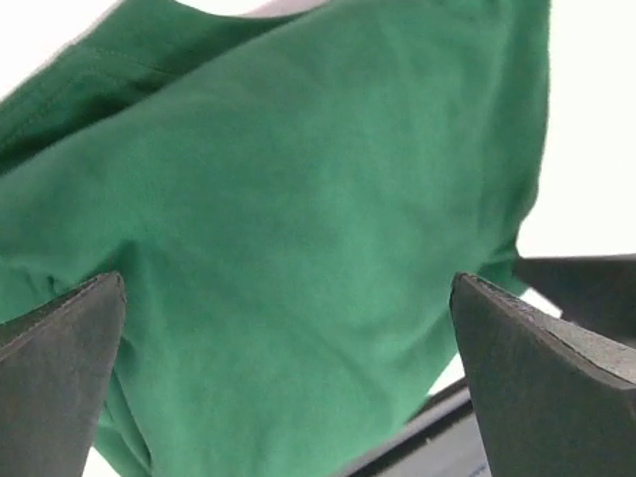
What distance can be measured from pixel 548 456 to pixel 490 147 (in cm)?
17.8

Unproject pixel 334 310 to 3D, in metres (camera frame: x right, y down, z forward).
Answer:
(0.006, 0.028, 0.221)

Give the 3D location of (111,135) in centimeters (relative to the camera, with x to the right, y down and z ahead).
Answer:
(-6.1, -3.0, 16.0)

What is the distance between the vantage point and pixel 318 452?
0.242 metres

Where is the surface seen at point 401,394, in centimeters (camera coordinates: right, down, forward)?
(4.0, 7.4, 26.6)

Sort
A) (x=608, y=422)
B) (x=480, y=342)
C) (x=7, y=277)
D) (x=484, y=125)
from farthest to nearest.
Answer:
(x=484, y=125) > (x=7, y=277) > (x=480, y=342) > (x=608, y=422)

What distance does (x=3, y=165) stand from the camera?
0.164 m

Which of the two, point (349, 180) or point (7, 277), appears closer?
point (7, 277)

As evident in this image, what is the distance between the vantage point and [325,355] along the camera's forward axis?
0.227 m

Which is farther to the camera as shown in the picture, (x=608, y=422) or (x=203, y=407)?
(x=203, y=407)

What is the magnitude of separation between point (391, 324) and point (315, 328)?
0.041 m

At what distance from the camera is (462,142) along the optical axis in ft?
0.783

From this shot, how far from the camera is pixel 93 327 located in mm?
125

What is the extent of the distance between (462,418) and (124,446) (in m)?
0.262

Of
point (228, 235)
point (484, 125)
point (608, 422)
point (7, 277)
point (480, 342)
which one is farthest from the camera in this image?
point (484, 125)

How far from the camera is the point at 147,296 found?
177 mm

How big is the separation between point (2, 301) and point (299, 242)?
0.326 feet

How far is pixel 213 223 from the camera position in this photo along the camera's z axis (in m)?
0.183

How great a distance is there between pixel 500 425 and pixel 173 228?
0.111 metres

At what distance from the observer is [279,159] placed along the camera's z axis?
0.187 m

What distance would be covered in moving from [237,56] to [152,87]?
0.031m

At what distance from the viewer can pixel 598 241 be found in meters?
0.429

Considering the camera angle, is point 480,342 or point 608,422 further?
point 480,342
